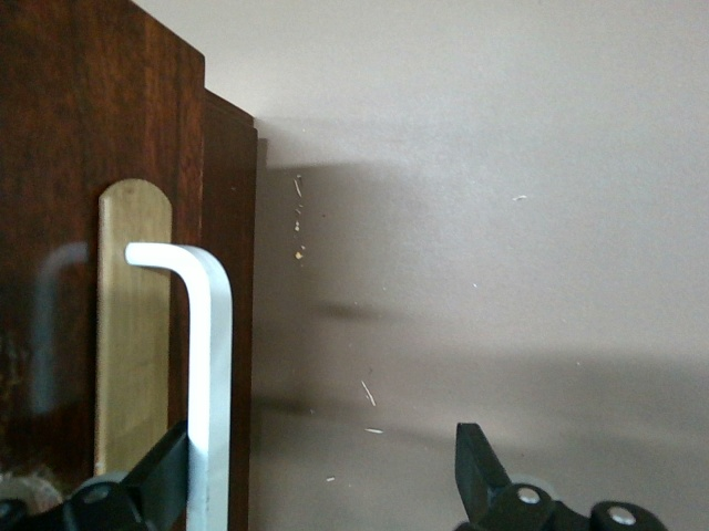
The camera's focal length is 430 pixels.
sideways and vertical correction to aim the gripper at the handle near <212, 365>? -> Left by 3.6 cm / up by 3.5 cm
